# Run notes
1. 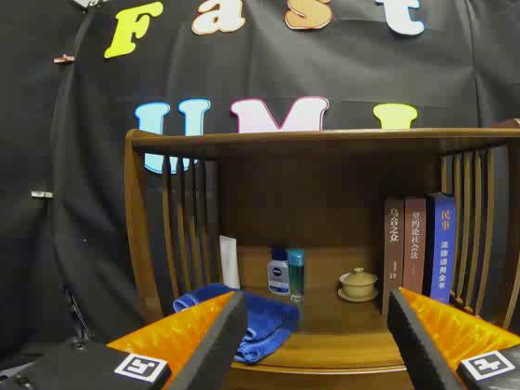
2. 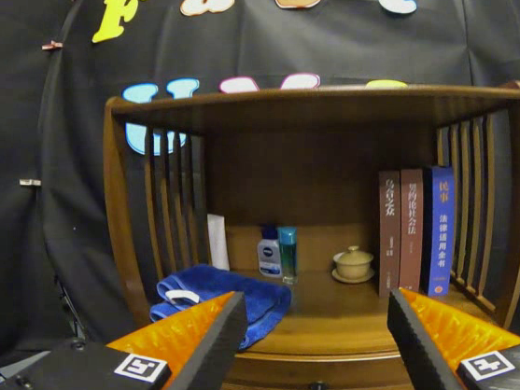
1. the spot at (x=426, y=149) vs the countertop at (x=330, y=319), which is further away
the spot at (x=426, y=149)
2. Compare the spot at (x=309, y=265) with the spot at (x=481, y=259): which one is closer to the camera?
the spot at (x=481, y=259)
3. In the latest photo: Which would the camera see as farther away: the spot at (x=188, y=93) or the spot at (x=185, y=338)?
the spot at (x=188, y=93)
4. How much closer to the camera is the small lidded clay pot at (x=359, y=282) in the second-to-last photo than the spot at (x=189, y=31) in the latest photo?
48 centimetres
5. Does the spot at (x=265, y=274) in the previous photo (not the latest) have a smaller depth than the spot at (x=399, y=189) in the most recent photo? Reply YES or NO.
NO
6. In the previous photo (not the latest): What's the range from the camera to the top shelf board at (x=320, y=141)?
38 centimetres
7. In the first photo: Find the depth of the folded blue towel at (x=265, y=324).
45 centimetres
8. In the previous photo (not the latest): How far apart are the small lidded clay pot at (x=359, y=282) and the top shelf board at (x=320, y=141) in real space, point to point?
38 centimetres
